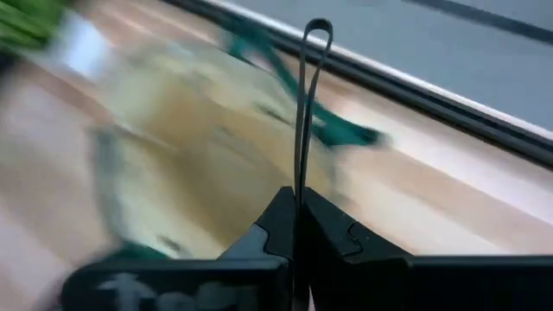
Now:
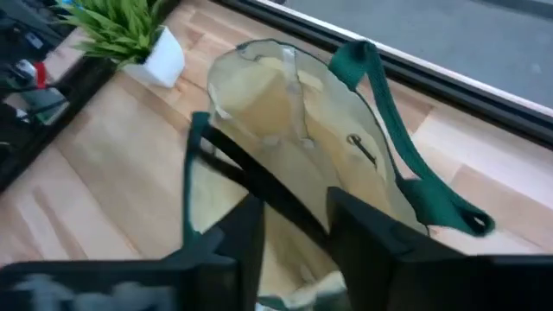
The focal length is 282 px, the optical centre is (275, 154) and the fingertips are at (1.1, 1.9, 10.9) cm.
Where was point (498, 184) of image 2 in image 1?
[413, 160]
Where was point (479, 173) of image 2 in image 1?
[396, 150]
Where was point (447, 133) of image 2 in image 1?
[364, 114]
